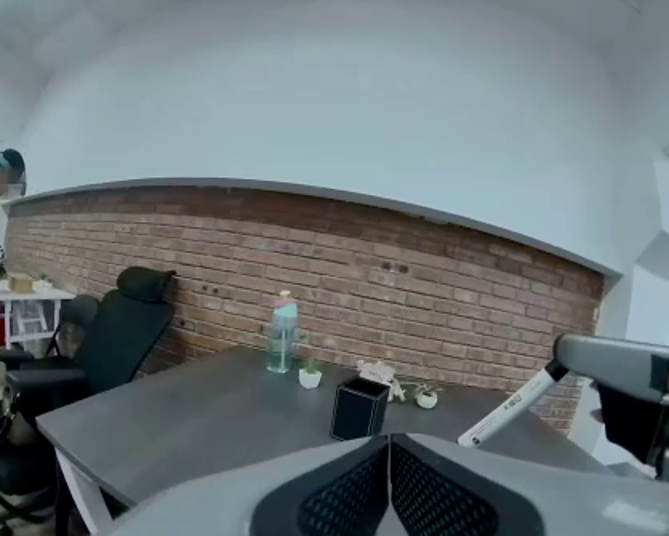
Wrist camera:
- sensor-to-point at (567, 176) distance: 30.7 inches
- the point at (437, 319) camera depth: 36.6 inches
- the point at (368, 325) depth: 38.5 inches
